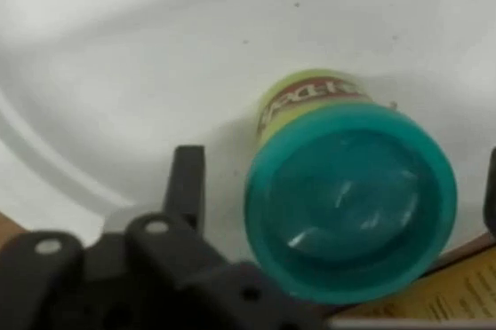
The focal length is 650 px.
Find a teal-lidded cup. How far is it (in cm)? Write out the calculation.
Position in the image: (350, 180)
Endpoints: (331, 304), (369, 97)
Span in the image = sqrt((369 - 331)^2 + (304 - 97)^2) = 210 px
Actual span: about 5.1 cm
Depth = focal length * actual span / span in the image = 650 * 5.1 / 210 = 15.8 cm
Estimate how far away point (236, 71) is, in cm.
19.7
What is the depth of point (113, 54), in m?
0.193
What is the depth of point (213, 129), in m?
0.202
